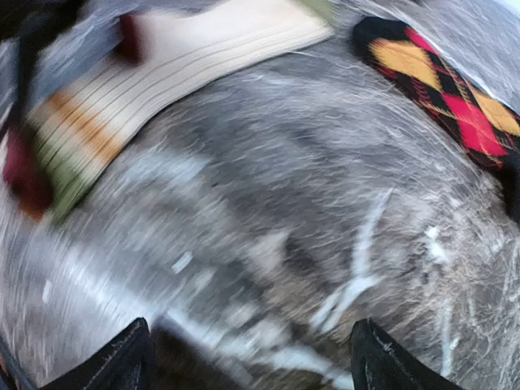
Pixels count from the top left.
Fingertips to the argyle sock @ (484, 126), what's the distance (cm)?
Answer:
17.9
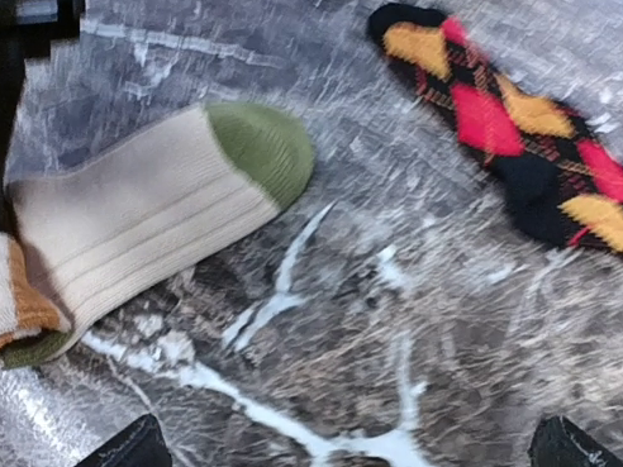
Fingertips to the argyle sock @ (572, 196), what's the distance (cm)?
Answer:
16.2
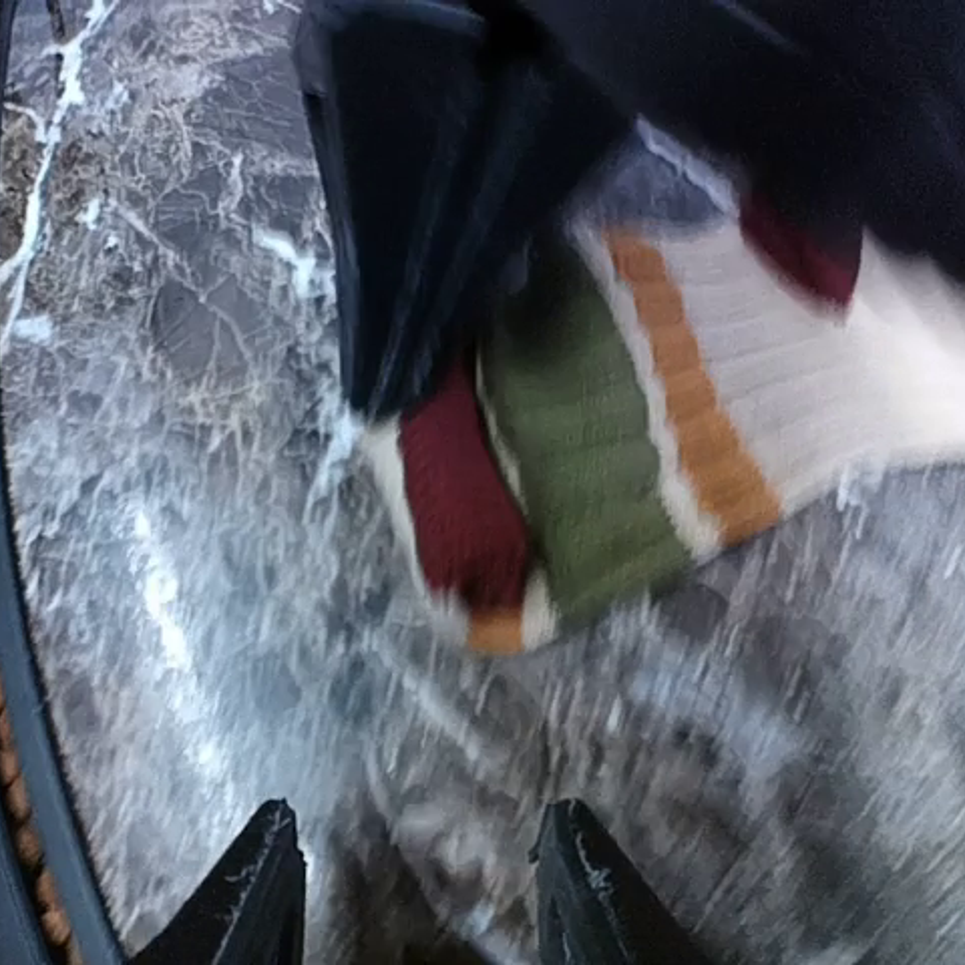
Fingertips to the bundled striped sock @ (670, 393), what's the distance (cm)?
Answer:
10.3
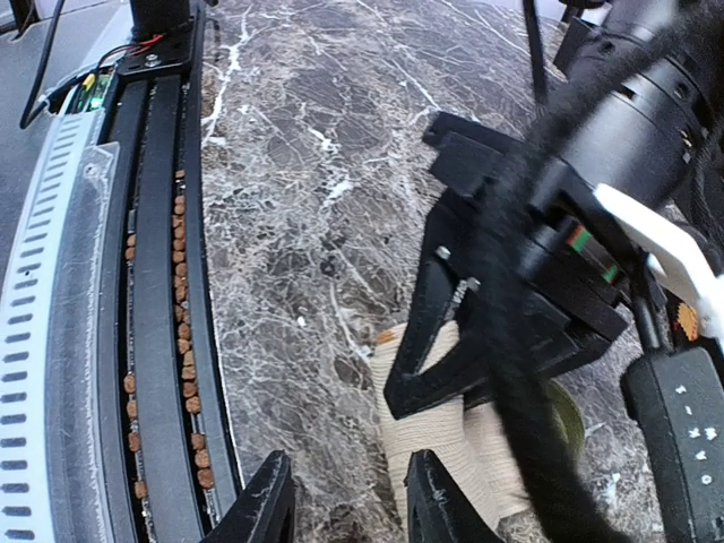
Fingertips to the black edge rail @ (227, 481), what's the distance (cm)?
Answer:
7.4
